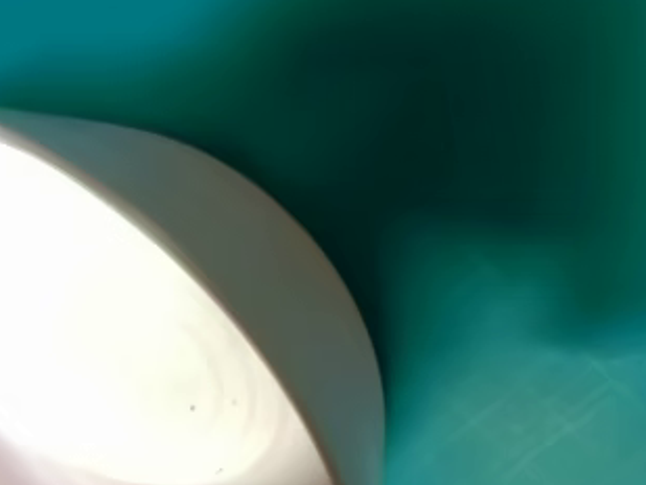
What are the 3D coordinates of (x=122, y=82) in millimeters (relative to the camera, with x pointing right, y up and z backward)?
(-35, 28, -130)

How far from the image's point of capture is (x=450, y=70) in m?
0.108

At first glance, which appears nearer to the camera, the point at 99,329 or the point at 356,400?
the point at 356,400

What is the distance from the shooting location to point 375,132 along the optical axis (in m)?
0.116

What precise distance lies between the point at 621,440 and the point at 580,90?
0.063m

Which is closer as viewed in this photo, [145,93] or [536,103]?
[536,103]

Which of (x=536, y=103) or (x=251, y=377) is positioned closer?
(x=536, y=103)

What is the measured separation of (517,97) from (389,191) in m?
0.027

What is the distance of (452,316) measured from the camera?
12.0cm

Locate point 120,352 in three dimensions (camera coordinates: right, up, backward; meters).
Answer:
(-0.039, -0.022, -0.139)

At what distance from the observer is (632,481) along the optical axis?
0.116 metres

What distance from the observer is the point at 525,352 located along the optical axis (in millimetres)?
117

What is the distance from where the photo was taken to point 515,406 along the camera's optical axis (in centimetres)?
12.1

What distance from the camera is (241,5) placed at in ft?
0.387

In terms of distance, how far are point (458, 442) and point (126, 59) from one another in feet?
0.304

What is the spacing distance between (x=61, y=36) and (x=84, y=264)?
0.134ft

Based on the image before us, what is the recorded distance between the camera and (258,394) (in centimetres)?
13.2

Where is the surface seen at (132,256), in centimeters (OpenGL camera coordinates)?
(-3.4, -0.3, -13.1)

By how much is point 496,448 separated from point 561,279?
0.036m

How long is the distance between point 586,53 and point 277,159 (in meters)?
0.055

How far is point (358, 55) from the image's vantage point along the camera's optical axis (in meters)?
0.113
